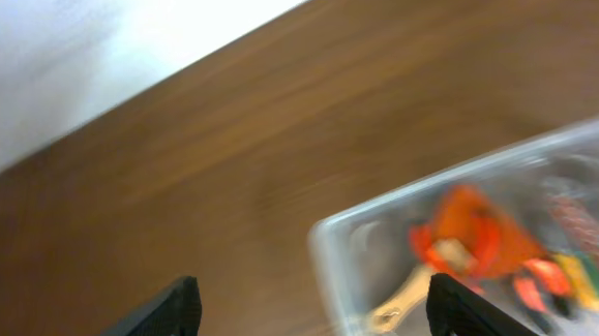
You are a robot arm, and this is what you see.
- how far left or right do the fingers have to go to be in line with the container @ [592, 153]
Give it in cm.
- Maybe 29.1 centimeters right.
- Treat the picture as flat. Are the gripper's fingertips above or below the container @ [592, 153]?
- The gripper's fingertips appear below the container @ [592, 153] in the picture.
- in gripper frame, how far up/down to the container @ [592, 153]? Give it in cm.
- It's 6.3 centimeters down in the gripper's frame.
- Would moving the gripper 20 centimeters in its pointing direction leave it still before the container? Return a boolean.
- True
